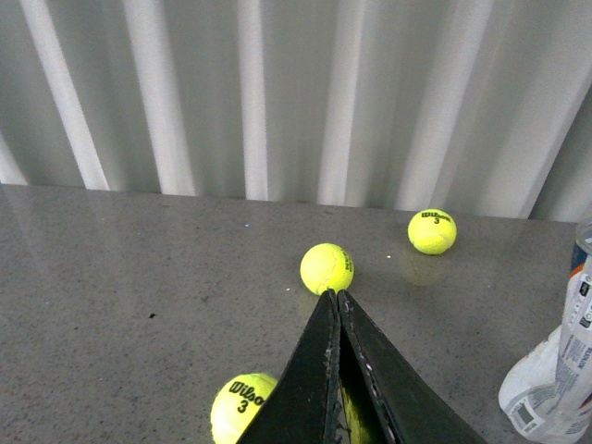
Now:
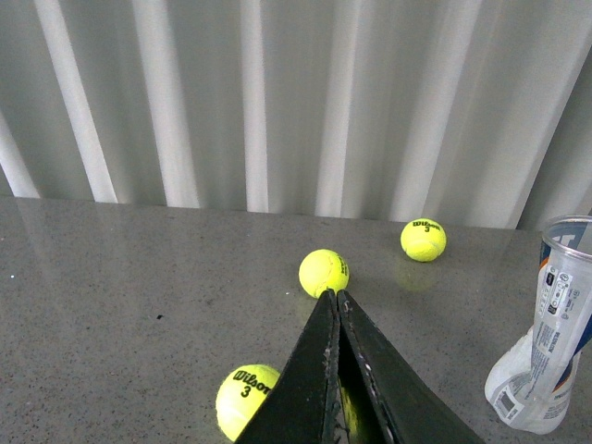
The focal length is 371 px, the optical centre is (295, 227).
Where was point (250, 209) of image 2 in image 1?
[249, 197]
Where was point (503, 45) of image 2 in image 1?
[525, 20]
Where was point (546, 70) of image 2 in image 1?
[571, 48]
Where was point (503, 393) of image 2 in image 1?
[521, 405]
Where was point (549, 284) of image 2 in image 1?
[583, 294]
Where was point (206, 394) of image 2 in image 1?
[201, 402]
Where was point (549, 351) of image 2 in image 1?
[579, 367]
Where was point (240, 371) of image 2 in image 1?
[236, 382]
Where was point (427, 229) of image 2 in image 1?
[437, 221]
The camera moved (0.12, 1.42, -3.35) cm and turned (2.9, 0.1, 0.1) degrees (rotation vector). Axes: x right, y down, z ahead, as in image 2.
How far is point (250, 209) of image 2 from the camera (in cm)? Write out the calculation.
Same point in image 1: (249, 197)
Lens distortion: small
Without the rotation = (249, 197) rotated by (-2.9, -0.1, -0.1) degrees = (248, 216)
Parallax in y = 216 - 209 = 7 px, too small to triangulate
Estimated depth ~ 73.1 cm
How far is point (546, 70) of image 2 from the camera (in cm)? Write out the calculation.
Same point in image 1: (571, 48)
Lens distortion: small
Without the rotation = (571, 48) rotated by (-2.9, -0.1, -0.1) degrees = (563, 70)
Parallax in x = 563 - 546 = 17 px
Pixels from centre = 563 - 295 = 268 px
Depth = (focal length * move right - pixels from centre * move ahead) / parallax = (371 * 0.12 - 268 * (-3.35)) / 17 = (44.52 - (-897.8)) / 17 = 942.32 / 17 = 55.4 cm
